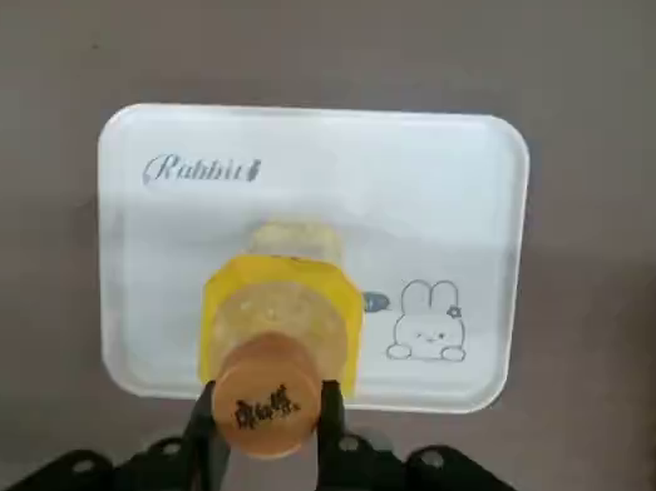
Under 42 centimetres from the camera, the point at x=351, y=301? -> yep
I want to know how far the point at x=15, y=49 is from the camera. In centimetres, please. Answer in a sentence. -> From the lens, the point at x=15, y=49 is about 33.5 centimetres away.
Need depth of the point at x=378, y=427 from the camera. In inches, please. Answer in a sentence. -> The depth of the point at x=378, y=427 is 15.2 inches.
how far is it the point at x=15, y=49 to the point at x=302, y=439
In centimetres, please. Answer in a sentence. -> The distance from the point at x=15, y=49 to the point at x=302, y=439 is 35.6 centimetres.
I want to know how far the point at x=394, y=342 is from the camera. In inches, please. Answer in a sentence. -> The point at x=394, y=342 sits 14.7 inches from the camera.
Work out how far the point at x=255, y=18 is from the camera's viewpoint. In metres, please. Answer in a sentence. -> The distance between the lens and the point at x=255, y=18 is 0.333 metres.
